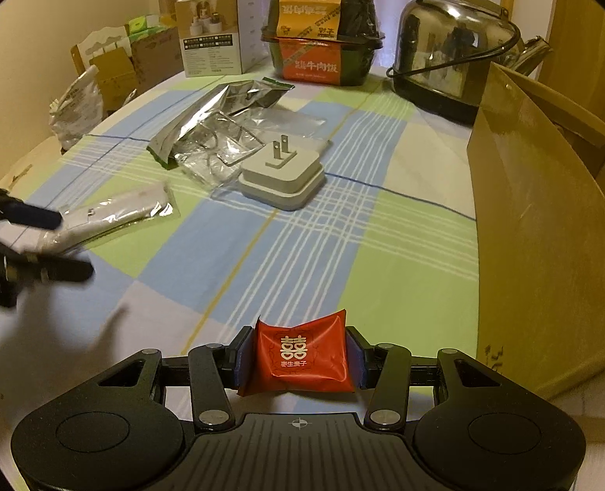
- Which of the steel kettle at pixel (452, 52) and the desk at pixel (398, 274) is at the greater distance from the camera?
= steel kettle
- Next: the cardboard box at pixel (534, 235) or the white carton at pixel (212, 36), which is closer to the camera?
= cardboard box
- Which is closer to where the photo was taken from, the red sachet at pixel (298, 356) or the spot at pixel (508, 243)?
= red sachet at pixel (298, 356)
